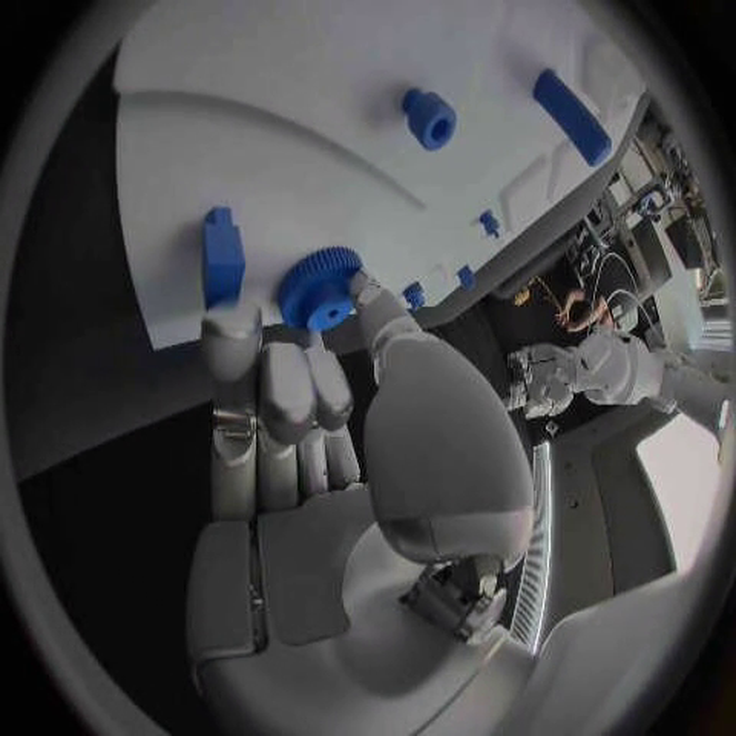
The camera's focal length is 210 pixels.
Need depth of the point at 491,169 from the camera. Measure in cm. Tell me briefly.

The point at 491,169 is at a depth of 9.8 cm.

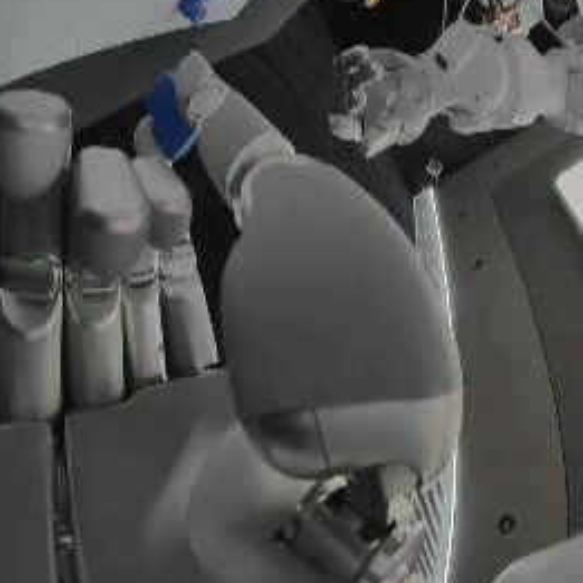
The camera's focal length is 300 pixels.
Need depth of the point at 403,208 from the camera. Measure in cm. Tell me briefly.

The point at 403,208 is at a depth of 248.5 cm.

